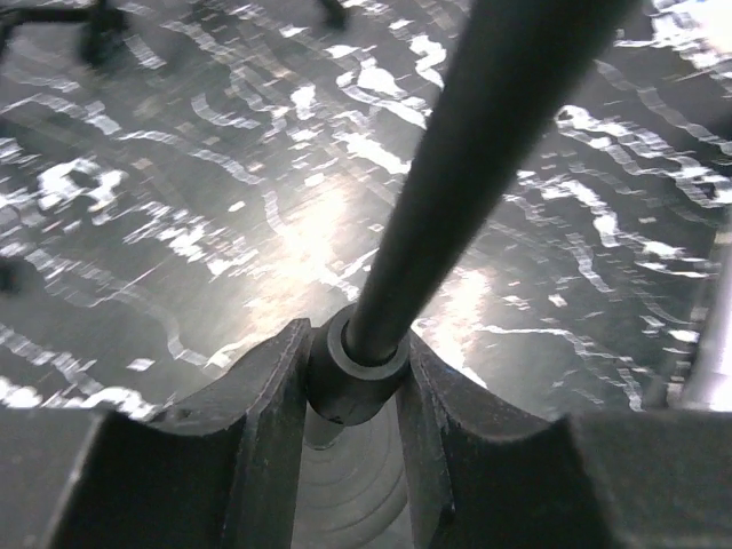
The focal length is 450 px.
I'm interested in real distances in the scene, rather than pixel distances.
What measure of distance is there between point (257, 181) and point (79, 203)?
101 mm

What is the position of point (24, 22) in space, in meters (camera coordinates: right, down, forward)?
(-0.174, -0.133, 0.231)

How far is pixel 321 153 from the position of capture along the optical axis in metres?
0.274

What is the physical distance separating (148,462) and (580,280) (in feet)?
0.938

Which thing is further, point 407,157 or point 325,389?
point 407,157

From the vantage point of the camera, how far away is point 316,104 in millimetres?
280

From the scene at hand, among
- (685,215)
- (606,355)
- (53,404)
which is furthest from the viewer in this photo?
(685,215)

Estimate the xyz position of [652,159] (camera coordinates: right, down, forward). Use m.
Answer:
(0.201, -0.081, 0.302)

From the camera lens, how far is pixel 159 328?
245 mm

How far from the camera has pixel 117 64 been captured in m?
0.269

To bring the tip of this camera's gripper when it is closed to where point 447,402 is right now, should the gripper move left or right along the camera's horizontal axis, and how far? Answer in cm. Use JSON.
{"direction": "right", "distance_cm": 1.8}

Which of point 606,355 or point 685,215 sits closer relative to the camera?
point 606,355

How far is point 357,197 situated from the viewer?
0.272 meters

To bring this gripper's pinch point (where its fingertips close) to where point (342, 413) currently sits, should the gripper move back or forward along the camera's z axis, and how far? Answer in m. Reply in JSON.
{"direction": "back", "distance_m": 0.023}

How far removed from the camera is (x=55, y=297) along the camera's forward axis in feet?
0.791

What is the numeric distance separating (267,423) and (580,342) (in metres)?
0.243

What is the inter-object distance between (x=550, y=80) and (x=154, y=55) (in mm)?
302

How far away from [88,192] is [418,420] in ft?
0.782

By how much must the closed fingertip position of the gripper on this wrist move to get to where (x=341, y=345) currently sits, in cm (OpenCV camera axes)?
(-0.2, -0.1, -3.9)

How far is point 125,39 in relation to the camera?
0.273 meters

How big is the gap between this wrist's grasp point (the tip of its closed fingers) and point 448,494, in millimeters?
80

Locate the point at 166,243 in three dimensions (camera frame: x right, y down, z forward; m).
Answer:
(-0.109, -0.020, 0.253)

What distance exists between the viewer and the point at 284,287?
25.7cm

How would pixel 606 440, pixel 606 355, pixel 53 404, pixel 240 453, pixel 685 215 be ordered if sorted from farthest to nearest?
pixel 685 215 > pixel 606 355 > pixel 53 404 > pixel 240 453 > pixel 606 440

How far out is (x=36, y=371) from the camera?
23.3cm

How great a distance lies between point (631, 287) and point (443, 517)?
26.4 cm

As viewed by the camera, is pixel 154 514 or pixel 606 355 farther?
pixel 606 355
